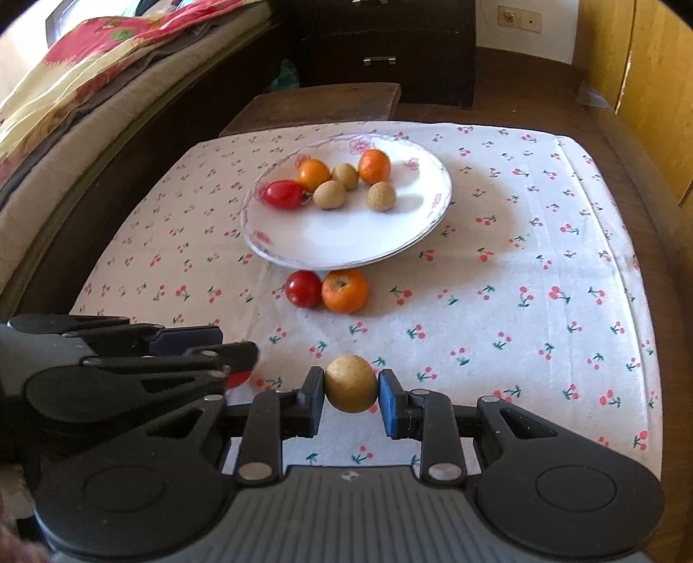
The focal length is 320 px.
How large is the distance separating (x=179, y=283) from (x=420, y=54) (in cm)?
87.6

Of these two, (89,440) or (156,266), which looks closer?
(89,440)

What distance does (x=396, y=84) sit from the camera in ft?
1.47

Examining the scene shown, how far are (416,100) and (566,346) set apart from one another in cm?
92.0

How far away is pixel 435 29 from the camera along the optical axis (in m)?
0.62

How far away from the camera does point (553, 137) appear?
309 millimetres

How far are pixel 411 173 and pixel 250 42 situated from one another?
26.90 inches

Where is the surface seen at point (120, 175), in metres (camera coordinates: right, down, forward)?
(-0.343, -0.188, 0.367)

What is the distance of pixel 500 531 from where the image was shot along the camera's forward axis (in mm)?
39

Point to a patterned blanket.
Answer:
(87, 65)

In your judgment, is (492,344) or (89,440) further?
(492,344)

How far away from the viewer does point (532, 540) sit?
0.113 ft

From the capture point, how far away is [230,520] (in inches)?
1.66

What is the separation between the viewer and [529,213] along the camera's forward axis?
0.26m

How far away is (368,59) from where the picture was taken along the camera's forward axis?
2.435ft

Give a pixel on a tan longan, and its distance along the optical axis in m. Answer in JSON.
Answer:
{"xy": [351, 383], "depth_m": 0.134}

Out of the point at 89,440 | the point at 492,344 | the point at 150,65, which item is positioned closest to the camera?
the point at 89,440

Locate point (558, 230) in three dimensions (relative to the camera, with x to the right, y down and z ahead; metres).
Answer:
(0.186, -0.063, 0.239)

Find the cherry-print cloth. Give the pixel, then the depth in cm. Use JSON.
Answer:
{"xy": [520, 269], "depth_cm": 22.7}

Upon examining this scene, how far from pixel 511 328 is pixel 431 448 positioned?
16.9 cm
